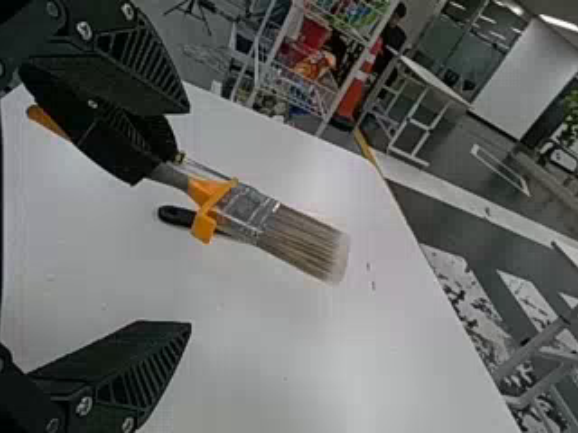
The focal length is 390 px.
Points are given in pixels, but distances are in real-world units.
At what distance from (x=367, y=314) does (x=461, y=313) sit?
1.78 m

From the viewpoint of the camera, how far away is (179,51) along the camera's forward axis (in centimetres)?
314.6

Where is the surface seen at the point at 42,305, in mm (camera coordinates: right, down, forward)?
(-175, 64, 299)

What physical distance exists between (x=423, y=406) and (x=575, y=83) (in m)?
7.64

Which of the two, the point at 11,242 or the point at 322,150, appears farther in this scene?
the point at 322,150

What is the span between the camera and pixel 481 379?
1.446 ft

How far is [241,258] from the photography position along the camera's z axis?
431 millimetres

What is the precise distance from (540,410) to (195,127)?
1.78m

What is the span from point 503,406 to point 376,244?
26.4cm

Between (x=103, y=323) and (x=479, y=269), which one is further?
(x=479, y=269)

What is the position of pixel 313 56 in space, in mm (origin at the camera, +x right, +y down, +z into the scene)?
(95, -606, 1479)

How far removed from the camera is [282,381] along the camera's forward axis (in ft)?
1.09

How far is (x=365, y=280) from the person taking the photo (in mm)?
499

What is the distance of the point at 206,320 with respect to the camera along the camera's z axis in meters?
0.35

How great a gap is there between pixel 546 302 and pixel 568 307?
0.866 ft

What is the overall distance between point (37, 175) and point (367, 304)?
368 mm

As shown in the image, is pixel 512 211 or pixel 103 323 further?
pixel 512 211

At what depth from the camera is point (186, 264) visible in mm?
391

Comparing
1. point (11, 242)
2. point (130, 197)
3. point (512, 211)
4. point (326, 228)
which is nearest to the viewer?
point (326, 228)

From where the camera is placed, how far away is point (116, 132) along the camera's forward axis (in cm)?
24.9

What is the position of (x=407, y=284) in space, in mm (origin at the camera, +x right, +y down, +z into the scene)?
(167, 95, 537)

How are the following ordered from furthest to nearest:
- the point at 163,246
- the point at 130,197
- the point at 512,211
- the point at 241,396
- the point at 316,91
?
the point at 512,211 > the point at 316,91 > the point at 130,197 > the point at 163,246 > the point at 241,396

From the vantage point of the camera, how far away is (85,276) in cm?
33.2
